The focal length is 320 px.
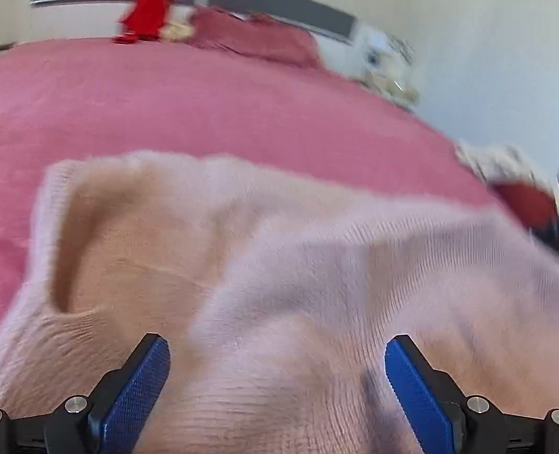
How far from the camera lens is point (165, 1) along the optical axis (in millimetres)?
1262

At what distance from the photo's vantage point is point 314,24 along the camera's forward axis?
5.324ft

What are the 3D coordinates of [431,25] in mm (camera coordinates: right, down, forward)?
(979, -1321, 1627)

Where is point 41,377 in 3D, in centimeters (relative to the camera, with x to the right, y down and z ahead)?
(-8.4, 5.1, 8.2)

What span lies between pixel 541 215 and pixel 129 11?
1.812 metres

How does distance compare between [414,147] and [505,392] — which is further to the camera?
[414,147]

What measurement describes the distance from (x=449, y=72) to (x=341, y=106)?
1.410 meters

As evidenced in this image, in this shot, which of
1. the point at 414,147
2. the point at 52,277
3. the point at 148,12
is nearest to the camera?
the point at 52,277

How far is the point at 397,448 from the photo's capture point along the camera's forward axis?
0.094m

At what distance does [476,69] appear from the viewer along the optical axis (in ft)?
4.544

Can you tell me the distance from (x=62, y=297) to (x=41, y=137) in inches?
7.73

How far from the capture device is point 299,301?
145 mm

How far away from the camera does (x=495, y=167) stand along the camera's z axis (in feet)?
1.652

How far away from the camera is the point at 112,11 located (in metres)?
1.236

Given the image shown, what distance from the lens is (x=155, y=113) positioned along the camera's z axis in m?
0.330

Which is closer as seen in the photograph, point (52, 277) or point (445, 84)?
point (52, 277)

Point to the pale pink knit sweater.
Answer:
(329, 272)

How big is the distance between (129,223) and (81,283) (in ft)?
0.148

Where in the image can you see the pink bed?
(172, 114)
